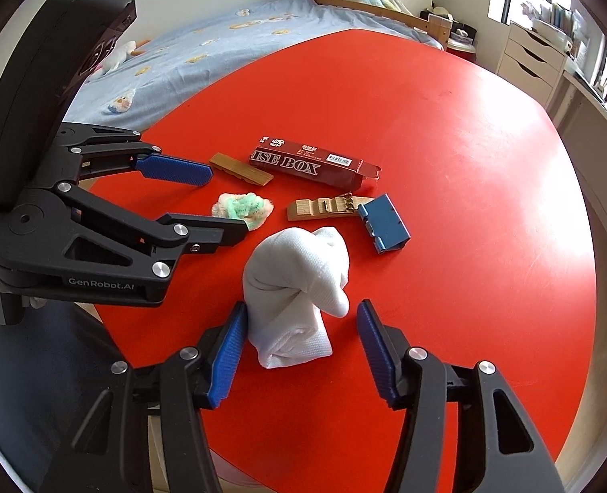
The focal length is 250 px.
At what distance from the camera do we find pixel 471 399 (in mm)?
57

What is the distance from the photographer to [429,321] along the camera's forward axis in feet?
0.390

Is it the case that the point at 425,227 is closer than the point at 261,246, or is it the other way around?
the point at 261,246

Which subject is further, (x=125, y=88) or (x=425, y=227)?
(x=125, y=88)

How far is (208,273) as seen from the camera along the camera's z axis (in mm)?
139

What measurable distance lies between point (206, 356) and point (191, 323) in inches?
2.26

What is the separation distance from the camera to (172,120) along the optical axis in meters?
0.231

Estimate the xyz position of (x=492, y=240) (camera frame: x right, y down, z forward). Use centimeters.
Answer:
(13.5, -0.4, 14.0)

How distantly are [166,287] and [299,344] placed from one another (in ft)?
0.202

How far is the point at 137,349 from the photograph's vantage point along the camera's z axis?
0.382ft

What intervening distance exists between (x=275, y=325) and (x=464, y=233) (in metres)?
0.136

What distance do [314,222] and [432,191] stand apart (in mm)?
92

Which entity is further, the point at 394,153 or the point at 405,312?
the point at 394,153

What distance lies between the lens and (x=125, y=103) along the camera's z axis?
403 mm

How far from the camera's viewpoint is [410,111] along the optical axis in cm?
21.4

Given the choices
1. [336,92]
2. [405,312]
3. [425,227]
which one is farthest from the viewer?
[336,92]

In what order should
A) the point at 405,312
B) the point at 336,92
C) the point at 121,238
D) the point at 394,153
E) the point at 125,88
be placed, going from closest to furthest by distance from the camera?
the point at 121,238 → the point at 405,312 → the point at 394,153 → the point at 336,92 → the point at 125,88

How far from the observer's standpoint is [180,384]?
5.9 centimetres

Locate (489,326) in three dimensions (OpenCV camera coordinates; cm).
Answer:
(11.2, 4.9, 11.2)

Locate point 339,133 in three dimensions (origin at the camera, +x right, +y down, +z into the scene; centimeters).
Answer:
(3.1, -9.6, 19.5)

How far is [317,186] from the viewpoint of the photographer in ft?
0.545

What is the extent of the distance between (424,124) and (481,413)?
0.241 meters

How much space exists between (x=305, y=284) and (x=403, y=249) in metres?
0.076
